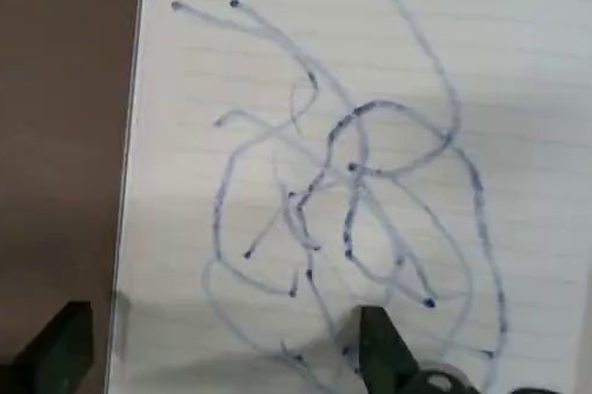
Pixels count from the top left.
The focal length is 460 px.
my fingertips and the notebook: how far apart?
3.5 inches
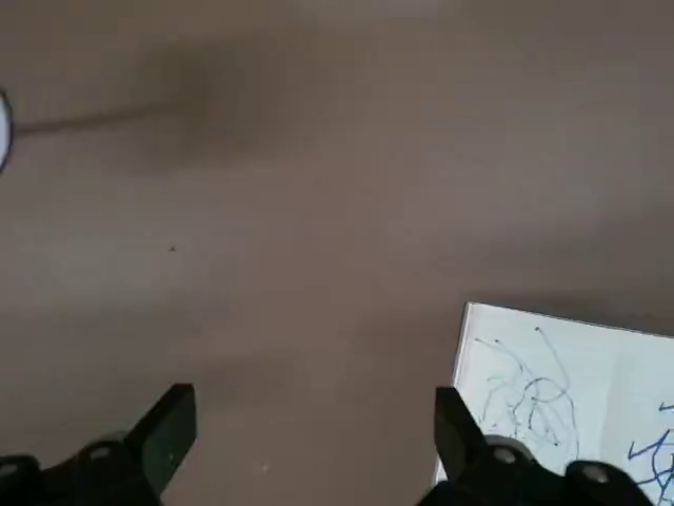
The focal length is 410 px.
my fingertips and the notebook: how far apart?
12.8 inches
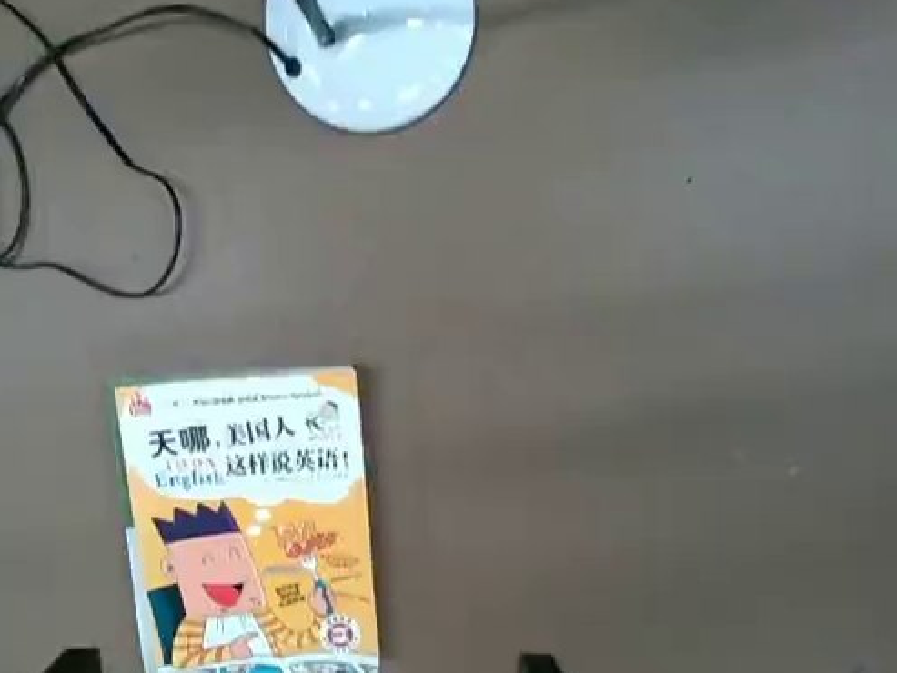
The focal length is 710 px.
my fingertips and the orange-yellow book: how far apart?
15.1 inches
